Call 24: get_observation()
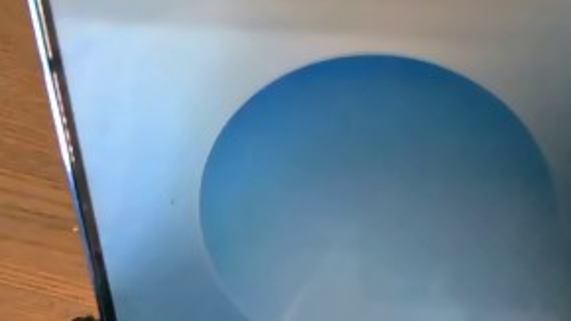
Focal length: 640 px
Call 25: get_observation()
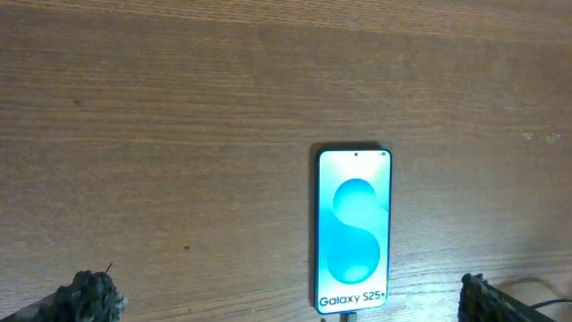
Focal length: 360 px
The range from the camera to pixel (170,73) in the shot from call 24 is 75 millimetres.
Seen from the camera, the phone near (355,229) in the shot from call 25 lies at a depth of 340 millimetres.
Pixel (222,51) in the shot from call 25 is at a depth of 308 millimetres.
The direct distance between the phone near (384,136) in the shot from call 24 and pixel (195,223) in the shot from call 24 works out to 26 millimetres.
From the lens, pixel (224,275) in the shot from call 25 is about 321 millimetres away.
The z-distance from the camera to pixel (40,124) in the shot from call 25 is 277 millimetres.
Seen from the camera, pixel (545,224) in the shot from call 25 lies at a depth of 413 millimetres.
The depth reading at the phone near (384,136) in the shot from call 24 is 73 millimetres.
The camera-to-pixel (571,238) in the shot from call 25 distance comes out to 426 millimetres.
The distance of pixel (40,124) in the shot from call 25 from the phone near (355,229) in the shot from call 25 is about 277 millimetres.
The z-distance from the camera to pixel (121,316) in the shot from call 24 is 91 millimetres.
